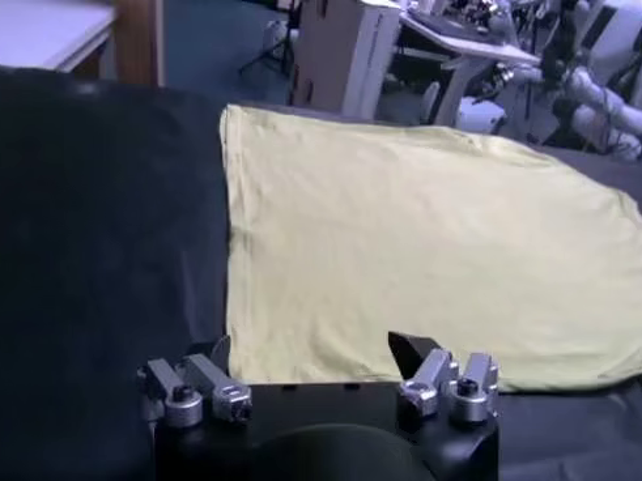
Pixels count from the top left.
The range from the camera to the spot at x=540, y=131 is 363.9 cm.
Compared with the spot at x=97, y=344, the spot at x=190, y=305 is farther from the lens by 4.6 cm.
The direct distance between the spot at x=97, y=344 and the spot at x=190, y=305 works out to 7.1 cm.
